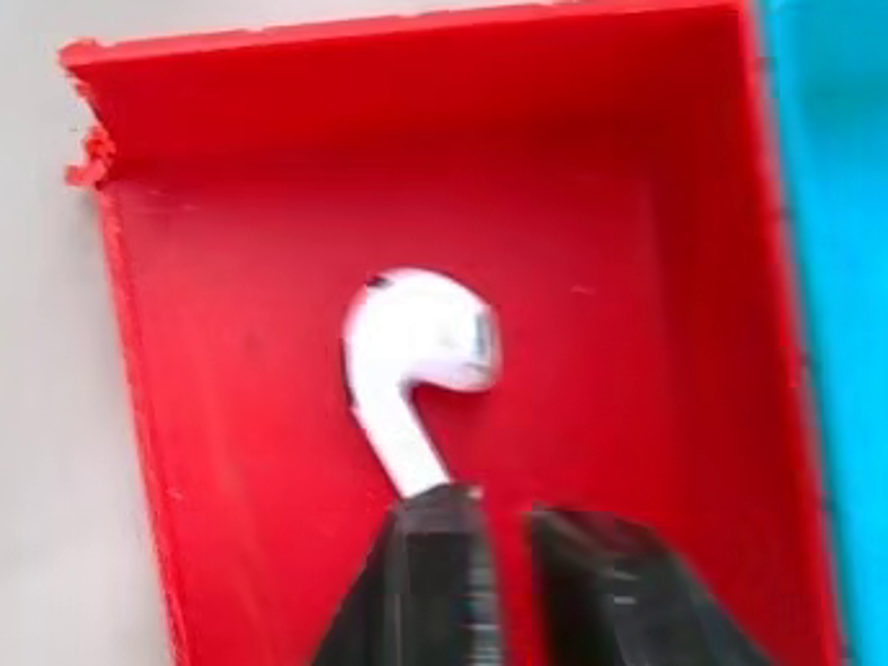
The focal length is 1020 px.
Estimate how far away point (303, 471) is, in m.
0.130
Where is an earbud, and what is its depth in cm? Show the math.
Position in the image: (414, 357)
Edges: (347, 383), (489, 383)
Size in pixels = 489 - 347 = 142 px
Actual size ~ 1.8 cm
Distance from the camera = focal length * actual size / size in pixels = 1020 * 1.8 / 142 = 12.9 cm
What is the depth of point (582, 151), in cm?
13.5
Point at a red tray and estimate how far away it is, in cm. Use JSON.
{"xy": [174, 494], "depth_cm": 12.7}
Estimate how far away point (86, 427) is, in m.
0.128
